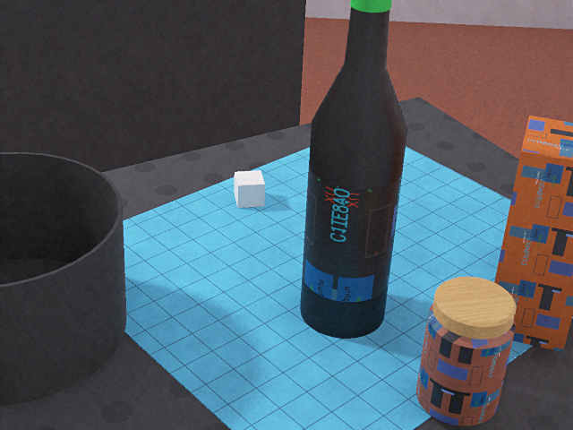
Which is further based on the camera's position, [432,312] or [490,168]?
[490,168]

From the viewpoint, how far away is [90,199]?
0.795m

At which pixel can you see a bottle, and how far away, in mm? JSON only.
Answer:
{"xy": [354, 184], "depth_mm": 696}

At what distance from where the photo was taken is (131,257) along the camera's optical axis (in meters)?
0.867

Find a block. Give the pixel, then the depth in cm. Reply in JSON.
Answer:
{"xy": [249, 189], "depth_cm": 93.8}

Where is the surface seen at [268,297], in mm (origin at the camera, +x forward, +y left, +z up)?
(823, 17, -76)

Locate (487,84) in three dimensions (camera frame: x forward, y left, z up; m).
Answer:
(3.463, -0.772, 0.500)

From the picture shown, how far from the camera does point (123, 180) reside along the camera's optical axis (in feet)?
3.248

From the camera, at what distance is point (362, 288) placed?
29.58 inches

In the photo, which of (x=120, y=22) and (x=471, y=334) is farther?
(x=120, y=22)

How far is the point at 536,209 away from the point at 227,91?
0.786 m

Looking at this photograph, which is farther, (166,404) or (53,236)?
(53,236)

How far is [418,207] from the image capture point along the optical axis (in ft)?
3.166

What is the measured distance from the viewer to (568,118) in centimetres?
324.0

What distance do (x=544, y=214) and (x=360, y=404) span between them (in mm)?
209

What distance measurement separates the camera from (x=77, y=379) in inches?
28.27

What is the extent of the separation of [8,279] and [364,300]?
0.327 m

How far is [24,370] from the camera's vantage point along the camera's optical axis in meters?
0.682
